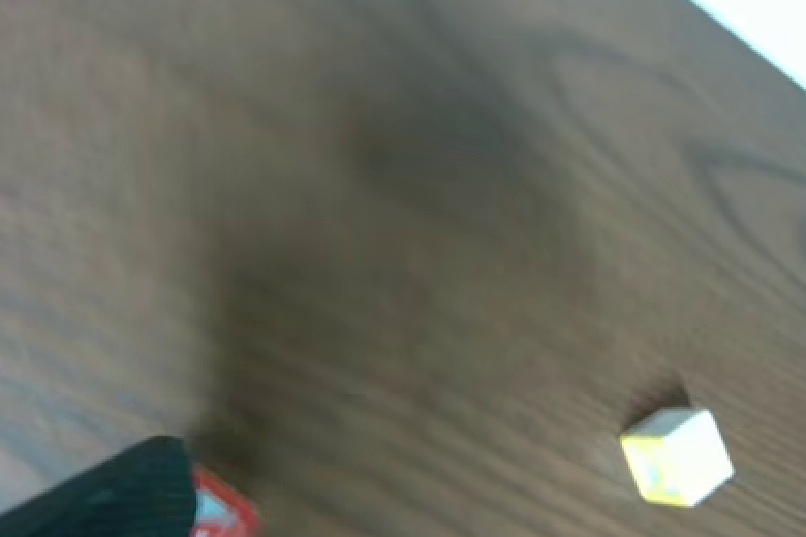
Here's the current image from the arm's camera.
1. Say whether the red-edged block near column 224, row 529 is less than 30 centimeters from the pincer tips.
yes
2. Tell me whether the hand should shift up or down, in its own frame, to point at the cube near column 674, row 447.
down
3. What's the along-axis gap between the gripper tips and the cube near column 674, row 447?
14.5 centimeters
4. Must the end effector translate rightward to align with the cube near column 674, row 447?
yes
